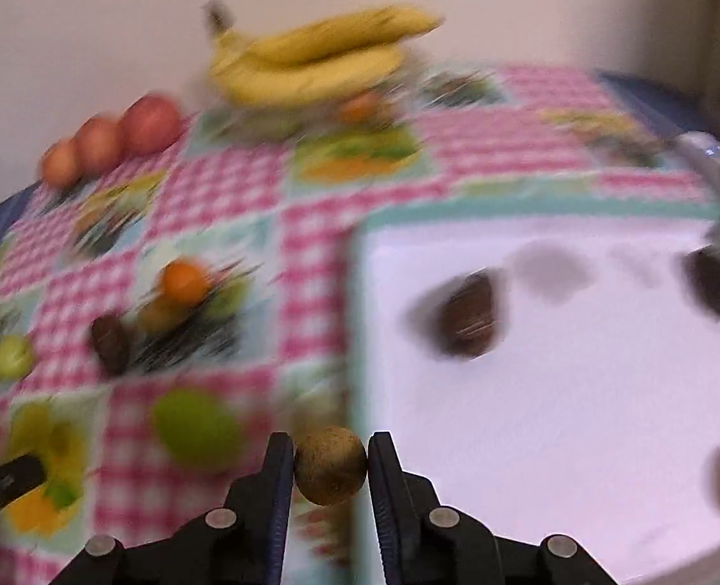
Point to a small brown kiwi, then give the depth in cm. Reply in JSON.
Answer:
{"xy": [331, 465], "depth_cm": 11.1}

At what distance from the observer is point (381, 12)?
0.28 m

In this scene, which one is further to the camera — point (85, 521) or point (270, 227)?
point (270, 227)

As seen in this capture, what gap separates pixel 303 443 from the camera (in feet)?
0.39

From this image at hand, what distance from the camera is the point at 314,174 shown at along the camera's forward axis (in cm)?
29.0

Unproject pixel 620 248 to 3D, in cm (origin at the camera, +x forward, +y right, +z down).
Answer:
(21.7, 17.1, -3.4)

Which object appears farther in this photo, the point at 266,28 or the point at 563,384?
the point at 266,28

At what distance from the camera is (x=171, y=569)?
5.2 cm

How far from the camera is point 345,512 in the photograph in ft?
0.52

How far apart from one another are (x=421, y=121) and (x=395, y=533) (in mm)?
334

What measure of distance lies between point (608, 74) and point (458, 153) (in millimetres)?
343

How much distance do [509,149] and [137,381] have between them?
1.027 feet

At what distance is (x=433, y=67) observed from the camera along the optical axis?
1.316ft

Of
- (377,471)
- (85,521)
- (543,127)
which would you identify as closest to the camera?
(377,471)

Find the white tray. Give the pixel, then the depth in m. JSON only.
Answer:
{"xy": [572, 416], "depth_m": 0.164}

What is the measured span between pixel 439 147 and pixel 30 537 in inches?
16.18

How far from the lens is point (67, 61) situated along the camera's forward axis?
33.5 cm

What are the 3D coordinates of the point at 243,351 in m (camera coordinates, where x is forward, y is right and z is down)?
(0.214, -0.066, 0.033)

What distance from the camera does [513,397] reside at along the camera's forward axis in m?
0.17
